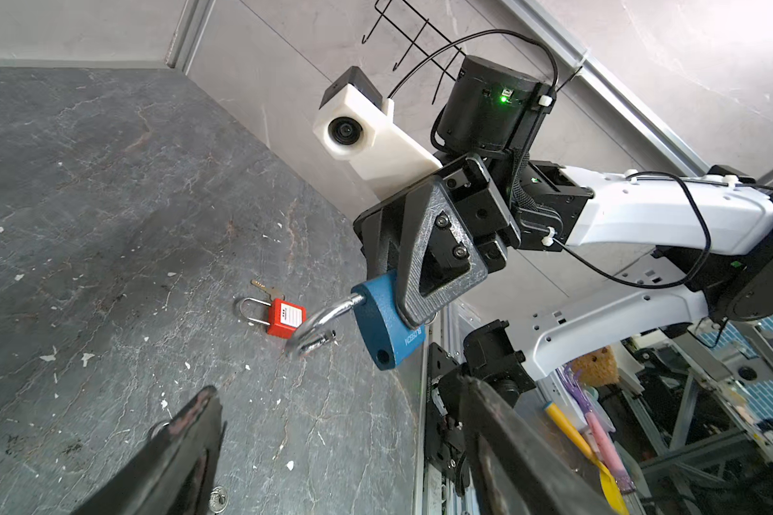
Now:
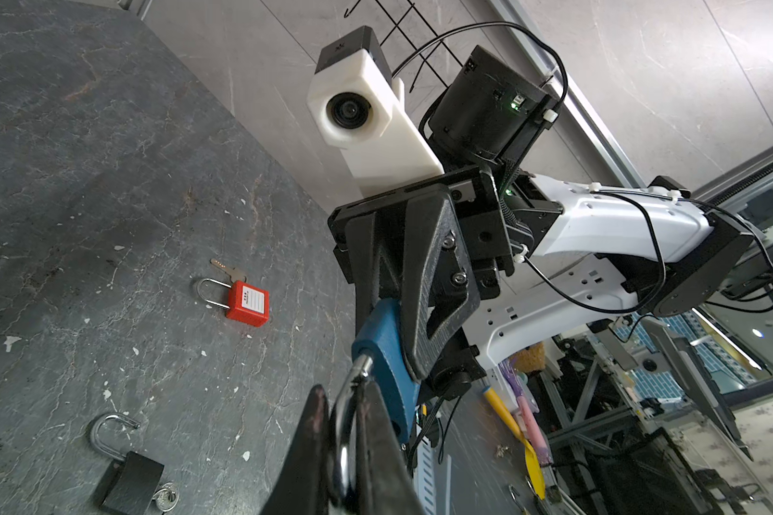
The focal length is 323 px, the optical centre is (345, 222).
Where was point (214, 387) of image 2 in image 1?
[258, 399]
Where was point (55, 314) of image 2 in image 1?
[120, 333]
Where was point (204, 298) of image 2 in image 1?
[246, 316]
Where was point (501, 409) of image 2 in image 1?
[567, 427]
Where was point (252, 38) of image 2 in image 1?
[281, 75]
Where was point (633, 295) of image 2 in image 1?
[699, 295]
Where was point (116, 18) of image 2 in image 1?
[164, 76]
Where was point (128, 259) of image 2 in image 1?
[179, 284]
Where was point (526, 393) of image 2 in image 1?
[597, 410]
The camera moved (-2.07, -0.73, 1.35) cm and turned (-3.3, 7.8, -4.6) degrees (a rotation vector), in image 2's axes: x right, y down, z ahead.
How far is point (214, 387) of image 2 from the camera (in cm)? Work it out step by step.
In image 1: (258, 399)
Lens distortion: small, but non-square pixels can throw off triangulation
Depth by eye: about 31.3 cm
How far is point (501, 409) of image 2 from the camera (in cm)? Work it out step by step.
In image 1: (567, 427)
Lens distortion: small, but non-square pixels can throw off triangulation
Depth by eye: about 69.6 cm
